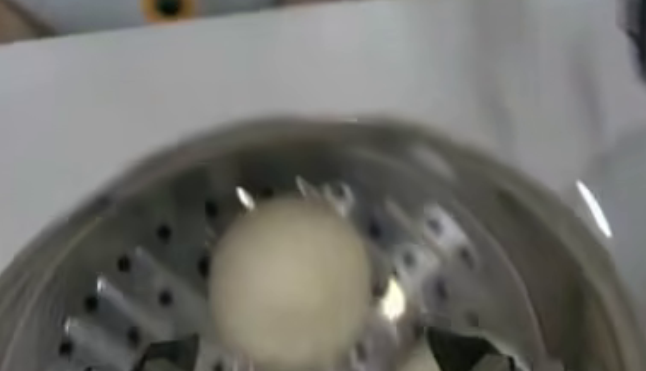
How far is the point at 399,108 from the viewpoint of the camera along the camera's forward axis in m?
0.45

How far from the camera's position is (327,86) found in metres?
0.44

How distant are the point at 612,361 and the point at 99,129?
33.9 centimetres

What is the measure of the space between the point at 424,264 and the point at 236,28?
0.768 feet

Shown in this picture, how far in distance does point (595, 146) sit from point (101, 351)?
0.43 metres

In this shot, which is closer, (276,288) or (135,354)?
(276,288)

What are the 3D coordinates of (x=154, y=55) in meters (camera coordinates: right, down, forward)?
(-0.122, -0.093, 0.403)

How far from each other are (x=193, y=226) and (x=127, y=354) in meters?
0.07

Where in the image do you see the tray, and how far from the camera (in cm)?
[108, 308], 24.9 cm

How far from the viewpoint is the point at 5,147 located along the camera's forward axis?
0.37 meters

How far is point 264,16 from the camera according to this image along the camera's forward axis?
16.81 inches

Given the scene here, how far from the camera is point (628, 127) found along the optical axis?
1.657ft

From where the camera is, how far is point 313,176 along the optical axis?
0.906 feet

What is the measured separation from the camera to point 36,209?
378 millimetres

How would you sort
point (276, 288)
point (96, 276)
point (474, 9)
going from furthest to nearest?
point (474, 9), point (96, 276), point (276, 288)

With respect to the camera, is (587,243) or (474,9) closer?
(587,243)

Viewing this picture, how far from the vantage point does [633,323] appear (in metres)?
0.24

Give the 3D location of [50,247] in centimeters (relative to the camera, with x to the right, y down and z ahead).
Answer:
(-9.0, 2.0, 18.0)
